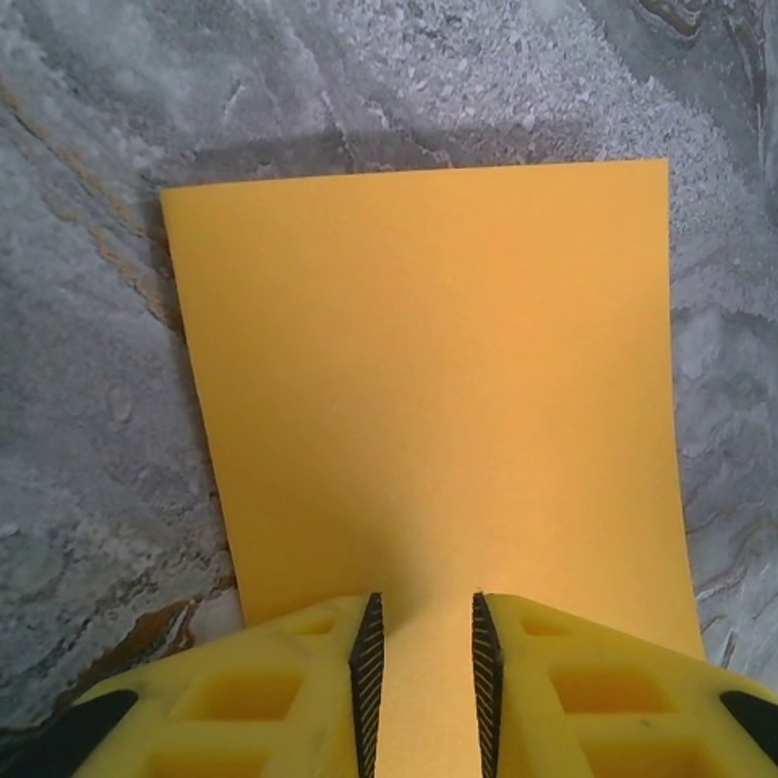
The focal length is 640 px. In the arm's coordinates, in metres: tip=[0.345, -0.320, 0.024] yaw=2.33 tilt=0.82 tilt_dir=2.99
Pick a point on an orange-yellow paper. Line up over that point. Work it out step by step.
Orange-yellow paper: at (430, 352)
Going straight down, the gripper lands at: (395, 615)
Offset right in the image ≈ 0.006 m
Offset up in the image ≈ 0.041 m
Image right, in the arm's axes = (cos(yaw), sin(yaw)) = (cos(2.33), sin(2.33)) = (-0.688, 0.725)
Image up, in the arm's axes = (-sin(yaw), cos(yaw)) = (-0.725, -0.688)
Move = offset right × image right + offset up × image up = 0.006 × (-0.688, 0.725) + 0.041 × (-0.725, -0.688) = (-0.034, -0.024) m
New position = tip + move = (0.345, -0.320) + (-0.034, -0.024) = (0.311, -0.344) m
Length of the move = √((-0.034)² + (-0.024)²) = 0.042 m
Lined up to begin with (within 0.02 m)? 0.042 ≥ 0.02, so no
